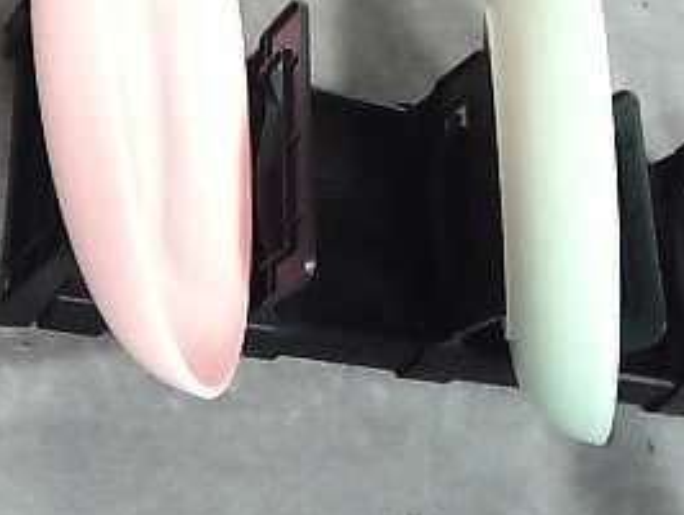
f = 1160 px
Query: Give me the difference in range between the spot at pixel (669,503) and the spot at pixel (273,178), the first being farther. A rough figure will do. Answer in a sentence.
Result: The spot at pixel (669,503) is 107 mm farther back.
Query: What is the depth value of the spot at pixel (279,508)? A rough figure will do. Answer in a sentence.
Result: It's 430 mm away.
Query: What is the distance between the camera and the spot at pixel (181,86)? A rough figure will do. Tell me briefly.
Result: Looks like 387 mm.
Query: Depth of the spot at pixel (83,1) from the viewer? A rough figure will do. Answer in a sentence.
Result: The depth is 266 mm.
